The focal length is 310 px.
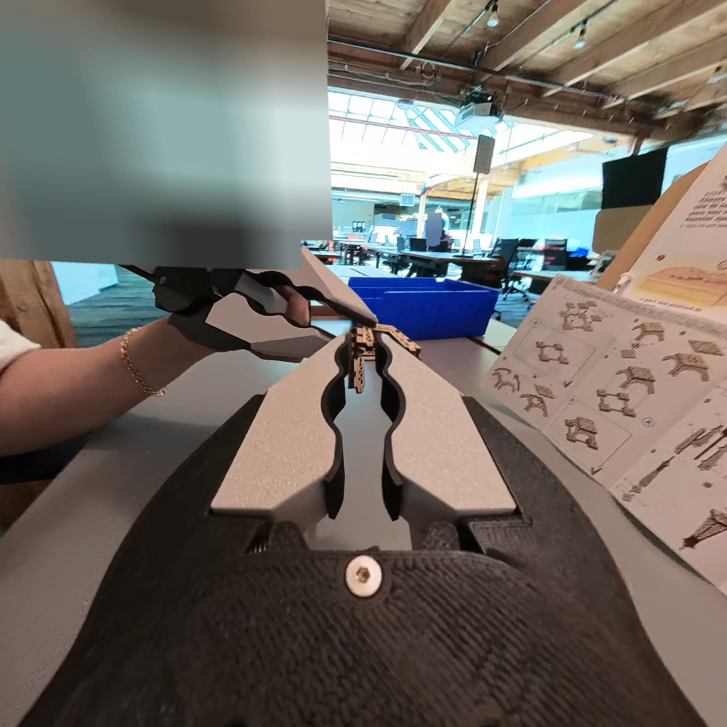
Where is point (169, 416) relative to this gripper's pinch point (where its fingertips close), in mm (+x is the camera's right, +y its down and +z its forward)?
(-213, 72, 181)

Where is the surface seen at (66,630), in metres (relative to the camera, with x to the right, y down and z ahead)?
(-0.150, 0.135, 0.154)

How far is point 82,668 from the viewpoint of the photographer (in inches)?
1.70

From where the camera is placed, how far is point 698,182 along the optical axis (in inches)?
12.67

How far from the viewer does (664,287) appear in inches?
12.28

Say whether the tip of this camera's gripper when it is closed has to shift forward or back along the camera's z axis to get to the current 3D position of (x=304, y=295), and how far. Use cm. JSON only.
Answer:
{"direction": "forward", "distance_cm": 2.8}

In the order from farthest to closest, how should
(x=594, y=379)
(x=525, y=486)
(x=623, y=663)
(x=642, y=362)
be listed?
(x=594, y=379) > (x=642, y=362) > (x=525, y=486) > (x=623, y=663)

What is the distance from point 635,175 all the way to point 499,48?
14.237 ft

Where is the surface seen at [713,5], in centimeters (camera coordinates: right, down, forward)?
(347.8, -354.9, 302.7)

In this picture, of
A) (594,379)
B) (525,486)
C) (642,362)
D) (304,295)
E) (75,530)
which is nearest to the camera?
(525,486)

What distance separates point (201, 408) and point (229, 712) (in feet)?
1.17

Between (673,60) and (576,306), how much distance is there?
6893mm

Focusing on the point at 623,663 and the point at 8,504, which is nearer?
the point at 623,663

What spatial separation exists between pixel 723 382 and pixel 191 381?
21.12 inches

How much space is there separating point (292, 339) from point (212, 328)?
0.190 ft

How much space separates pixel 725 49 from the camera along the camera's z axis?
12.098 feet

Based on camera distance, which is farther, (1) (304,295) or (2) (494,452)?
(1) (304,295)

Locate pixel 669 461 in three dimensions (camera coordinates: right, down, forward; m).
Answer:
(0.239, 0.077, 0.238)

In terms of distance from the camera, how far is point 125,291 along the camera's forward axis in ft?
13.70

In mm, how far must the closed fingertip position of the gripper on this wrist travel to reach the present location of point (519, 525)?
108

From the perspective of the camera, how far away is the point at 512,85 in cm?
468.7

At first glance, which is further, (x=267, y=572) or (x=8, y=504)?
(x=8, y=504)

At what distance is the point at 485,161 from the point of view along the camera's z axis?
121.60 inches

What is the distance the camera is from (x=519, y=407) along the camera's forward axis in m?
0.36

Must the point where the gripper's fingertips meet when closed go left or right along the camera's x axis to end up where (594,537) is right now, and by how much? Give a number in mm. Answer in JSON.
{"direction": "right", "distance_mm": 44}

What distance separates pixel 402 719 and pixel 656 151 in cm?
203.1

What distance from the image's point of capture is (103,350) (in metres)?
0.28
